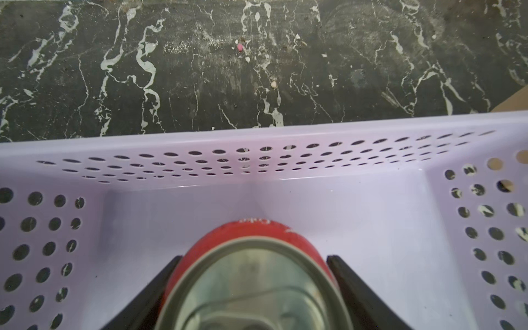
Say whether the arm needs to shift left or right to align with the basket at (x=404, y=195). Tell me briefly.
That's right.
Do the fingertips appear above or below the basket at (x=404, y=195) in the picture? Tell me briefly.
The fingertips appear below the basket at (x=404, y=195) in the picture.
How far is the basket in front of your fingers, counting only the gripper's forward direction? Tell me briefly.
8.0 centimeters from the fingertips.
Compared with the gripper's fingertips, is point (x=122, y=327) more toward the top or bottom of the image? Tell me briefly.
Point (x=122, y=327) is closer to the bottom edge than the gripper's fingertips.
